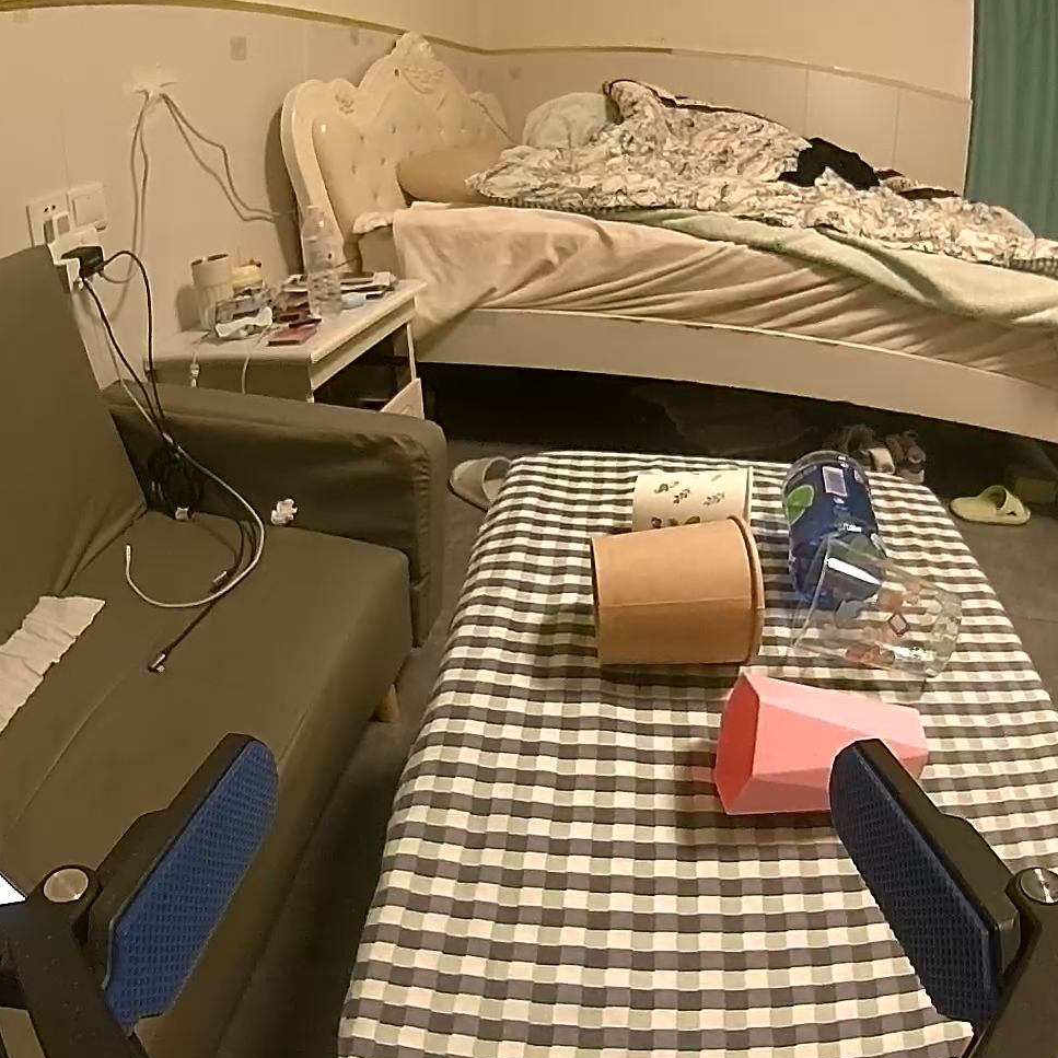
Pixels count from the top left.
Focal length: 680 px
> If the image is revealed gradually from the bottom up, which of the brown paper cup @ <676, 594> or the cluttered nightstand @ <355, 343> appears last? Format: JSON
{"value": "the cluttered nightstand"}
> Which way would a fan aimed from the brown paper cup @ <676, 594> at the cluttered nightstand @ <355, 343> push the air, right or left as seen by the camera? Format: JSON
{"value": "left"}
> Counting pixel columns from the left edge, does the brown paper cup @ <676, 594> sit in a higher-numbered column than the cluttered nightstand @ <355, 343>? Format: JSON
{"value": "yes"}
> Suppose the brown paper cup @ <676, 594> were placed in the cluttered nightstand @ <355, 343>'s spot. Would it appear larger in the camera image than it does now? Format: JSON
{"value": "no"}
> If y increases upward from the bottom of the image, is the y of the brown paper cup @ <676, 594> minus the y of the cluttered nightstand @ <355, 343> negative or positive? Format: JSON
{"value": "negative"}
